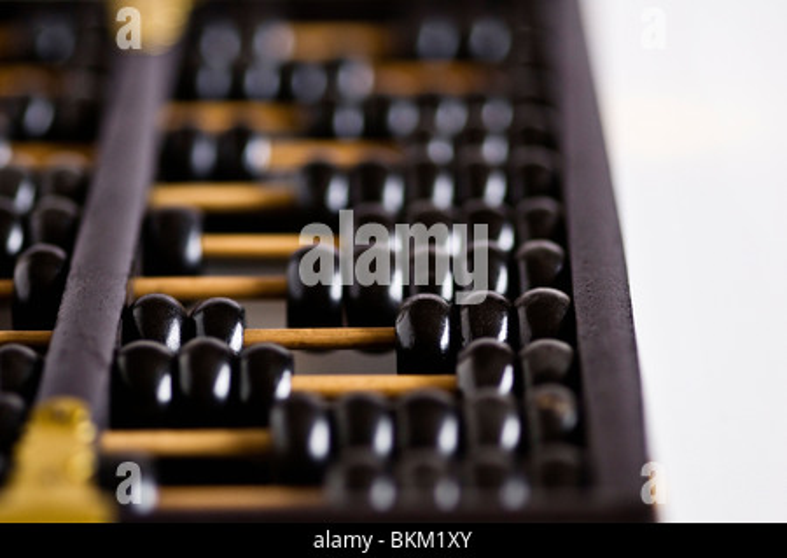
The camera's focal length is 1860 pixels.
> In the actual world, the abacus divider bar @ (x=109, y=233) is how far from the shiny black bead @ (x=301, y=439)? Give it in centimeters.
Around 6.1 centimeters, point to point.
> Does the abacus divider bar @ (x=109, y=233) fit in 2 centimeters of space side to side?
Yes
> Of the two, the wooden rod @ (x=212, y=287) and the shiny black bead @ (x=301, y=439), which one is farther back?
It's the wooden rod.
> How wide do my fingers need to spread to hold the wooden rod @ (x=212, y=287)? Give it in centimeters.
0.3 centimeters or so.
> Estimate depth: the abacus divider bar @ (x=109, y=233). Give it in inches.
Maybe 12.2 inches.
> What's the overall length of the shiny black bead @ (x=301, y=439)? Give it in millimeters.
13 millimeters, roughly.
